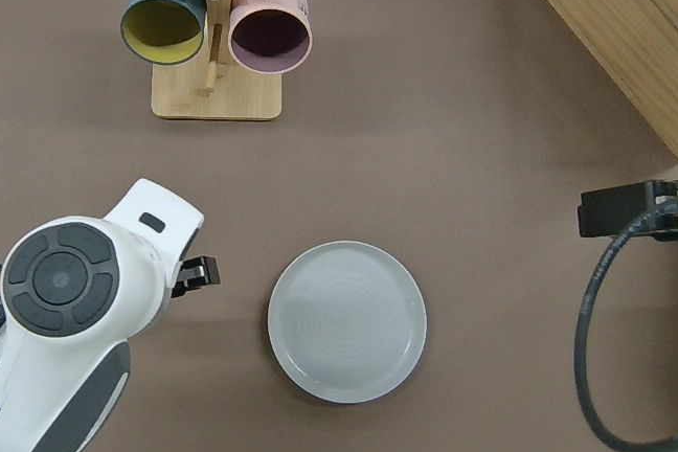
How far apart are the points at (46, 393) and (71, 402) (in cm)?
2.0
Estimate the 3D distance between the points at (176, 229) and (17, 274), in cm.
17.2
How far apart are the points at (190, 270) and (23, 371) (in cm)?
25.3
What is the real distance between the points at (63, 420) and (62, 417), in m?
0.001
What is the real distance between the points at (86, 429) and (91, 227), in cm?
13.0
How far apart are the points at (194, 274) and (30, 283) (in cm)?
25.8
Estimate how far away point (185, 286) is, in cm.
70.5
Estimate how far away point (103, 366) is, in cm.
46.3
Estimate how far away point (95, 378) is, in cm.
46.0
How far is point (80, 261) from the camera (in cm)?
43.0
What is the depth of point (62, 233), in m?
0.436
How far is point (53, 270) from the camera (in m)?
0.427
